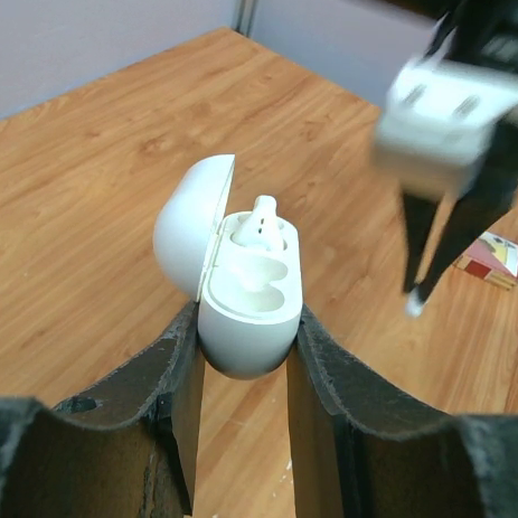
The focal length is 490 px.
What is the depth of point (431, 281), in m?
0.31
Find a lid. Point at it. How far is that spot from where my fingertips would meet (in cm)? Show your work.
Where the fingertips would meet: pixel (248, 310), depth ≈ 14.9 cm
Lid: pixel (192, 210), depth ≈ 10.9 cm
Forward = object depth − fingertip depth = 10.9 − 14.9 = -4.0 cm
Right of the fingertips ≈ -1.2 cm
Down from the fingertips ≈ -2.7 cm
Straight-line distance = √(forward² + right² + down²) = √((-4.0)² + (-1.2)² + (-2.7)²) = 5.0 cm
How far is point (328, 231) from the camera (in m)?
0.57
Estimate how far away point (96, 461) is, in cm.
4.6
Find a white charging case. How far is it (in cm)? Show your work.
Location: (242, 280)
Edge pixels: (188, 170), (284, 359)
Size in the image = √((284 − 188)² + (359 − 170)²) = 212 px
Actual size ≈ 5.3 cm
Depth = focal length × actual size ÷ size in the image = 490 × 5.3 ÷ 212 = 12.2 cm
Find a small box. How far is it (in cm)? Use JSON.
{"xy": [489, 261], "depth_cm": 56.9}
